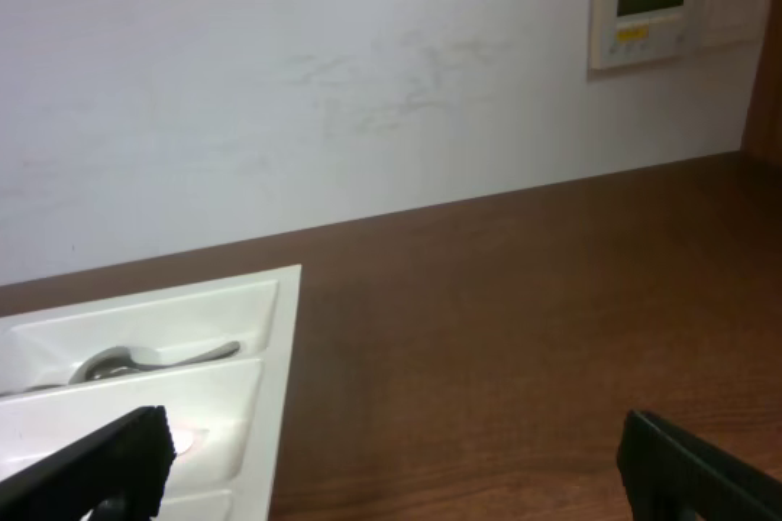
Relative to my fingertips, how far to the side is the white container seen at 3,355? Report lengths in centimetres.
Answer: left 32.9 cm
How far is the white container seen at 3,355 in front of your fingers, counting only the direction they point? Report lengths in centimetres.
Answer: 25.1 cm
